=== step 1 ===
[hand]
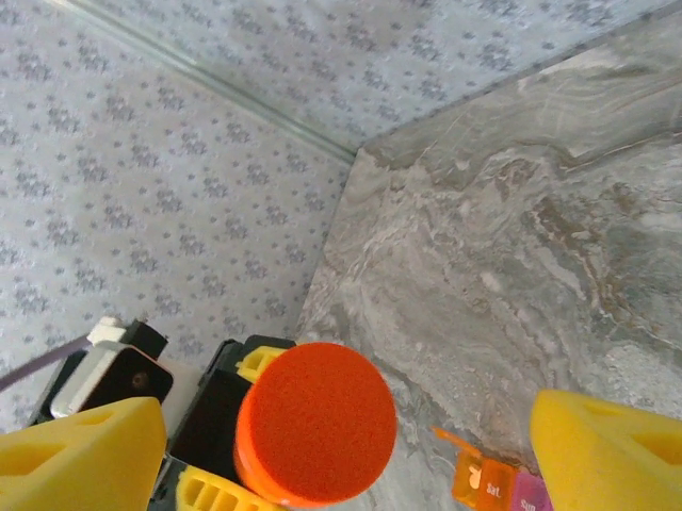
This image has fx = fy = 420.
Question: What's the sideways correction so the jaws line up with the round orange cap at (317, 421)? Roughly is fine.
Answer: Left: 0.01 m

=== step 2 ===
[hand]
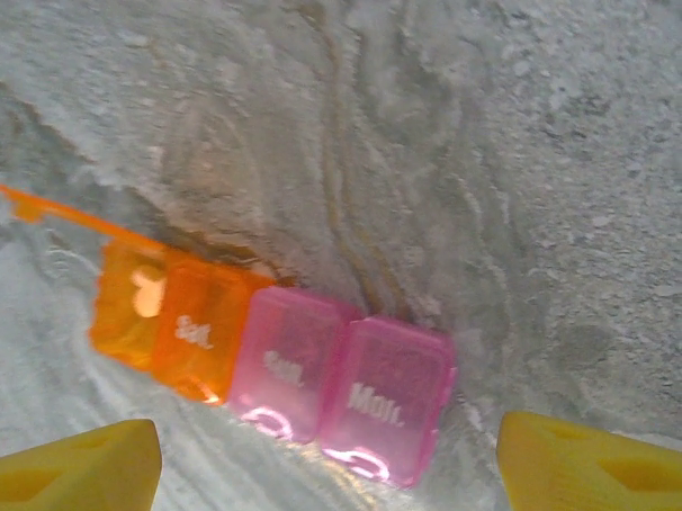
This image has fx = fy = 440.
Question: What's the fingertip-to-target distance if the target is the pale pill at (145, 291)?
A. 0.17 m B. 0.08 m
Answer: B. 0.08 m

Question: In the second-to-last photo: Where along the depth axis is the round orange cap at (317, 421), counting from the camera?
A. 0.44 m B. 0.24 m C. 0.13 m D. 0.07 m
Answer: C. 0.13 m

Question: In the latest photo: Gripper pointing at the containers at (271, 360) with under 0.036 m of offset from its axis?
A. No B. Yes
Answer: B. Yes

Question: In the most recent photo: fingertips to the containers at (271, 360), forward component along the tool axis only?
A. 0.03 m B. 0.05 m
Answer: A. 0.03 m

